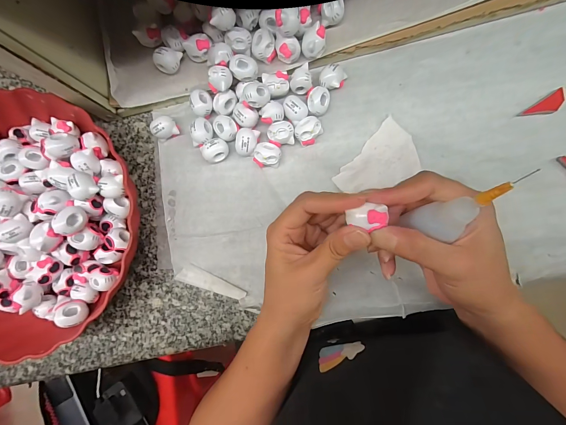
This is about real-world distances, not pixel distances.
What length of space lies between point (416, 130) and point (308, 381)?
9.50 inches

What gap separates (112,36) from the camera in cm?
27.0

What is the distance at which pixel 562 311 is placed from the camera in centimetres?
101.1

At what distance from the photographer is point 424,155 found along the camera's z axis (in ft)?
0.842

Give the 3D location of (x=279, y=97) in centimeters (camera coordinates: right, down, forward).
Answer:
(-0.4, -11.0, 26.5)

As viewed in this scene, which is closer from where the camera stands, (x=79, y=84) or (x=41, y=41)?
(x=41, y=41)

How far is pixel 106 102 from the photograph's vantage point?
267 millimetres

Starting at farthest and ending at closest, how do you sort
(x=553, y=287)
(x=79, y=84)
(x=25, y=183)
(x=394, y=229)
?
(x=553, y=287) > (x=25, y=183) > (x=79, y=84) > (x=394, y=229)

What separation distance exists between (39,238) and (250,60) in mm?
238

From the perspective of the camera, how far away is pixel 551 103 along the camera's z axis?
244mm

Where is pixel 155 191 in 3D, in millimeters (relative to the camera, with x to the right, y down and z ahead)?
(-132, -22, 287)

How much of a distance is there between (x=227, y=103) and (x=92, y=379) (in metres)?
0.578

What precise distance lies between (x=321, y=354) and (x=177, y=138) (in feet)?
0.816

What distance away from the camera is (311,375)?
23.5 cm

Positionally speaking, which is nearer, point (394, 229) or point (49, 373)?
point (394, 229)

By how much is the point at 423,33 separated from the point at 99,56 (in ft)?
0.984

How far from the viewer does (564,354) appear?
8.17 inches

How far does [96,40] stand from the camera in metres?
0.259

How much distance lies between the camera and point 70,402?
50.9 cm

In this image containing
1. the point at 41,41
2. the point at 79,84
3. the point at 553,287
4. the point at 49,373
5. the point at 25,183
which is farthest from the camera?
the point at 553,287

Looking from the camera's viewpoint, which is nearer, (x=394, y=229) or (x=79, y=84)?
(x=394, y=229)

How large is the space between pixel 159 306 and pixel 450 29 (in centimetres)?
38.1

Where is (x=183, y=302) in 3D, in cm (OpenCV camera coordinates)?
(-9.9, 9.0, 27.9)
